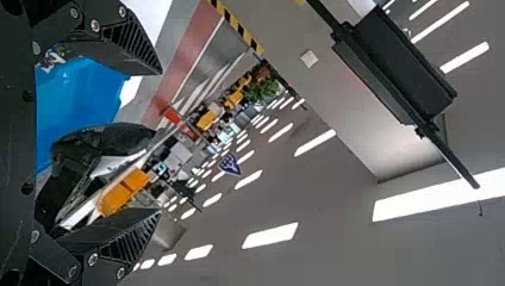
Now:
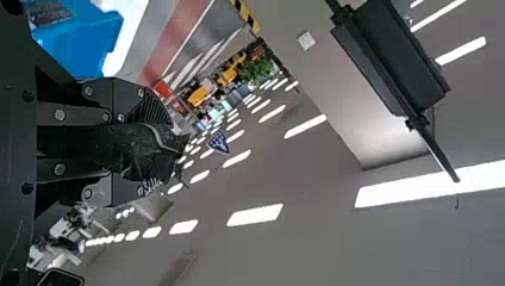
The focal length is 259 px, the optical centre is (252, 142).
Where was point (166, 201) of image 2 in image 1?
[180, 228]
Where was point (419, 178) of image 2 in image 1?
[437, 186]
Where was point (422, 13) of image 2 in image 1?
[421, 24]
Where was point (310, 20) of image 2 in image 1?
[311, 41]
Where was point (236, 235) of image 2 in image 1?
[252, 258]
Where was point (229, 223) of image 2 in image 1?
[244, 246]
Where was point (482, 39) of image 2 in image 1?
[485, 44]
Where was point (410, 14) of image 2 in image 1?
[408, 26]
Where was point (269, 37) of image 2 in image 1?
[272, 58]
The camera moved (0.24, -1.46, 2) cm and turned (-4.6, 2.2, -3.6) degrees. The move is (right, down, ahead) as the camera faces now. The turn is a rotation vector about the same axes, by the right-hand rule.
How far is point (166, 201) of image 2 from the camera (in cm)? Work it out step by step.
Same point in image 1: (180, 228)
Lens distortion: small
Corrected for the turn = (180, 228) rotated by (4.6, -2.2, 3.6) degrees = (166, 201)
Shift in x = 166 - 166 = 0 px, too small to triangulate
Depth ≈ 689.0 cm
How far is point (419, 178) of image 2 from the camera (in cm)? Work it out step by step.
Same point in image 1: (437, 186)
Lens distortion: small
Corrected for the turn = (437, 186) rotated by (4.6, -2.2, 3.6) degrees = (418, 175)
Shift in y = 175 - 178 = -3 px, too small to triangulate
Depth ≈ 220.7 cm
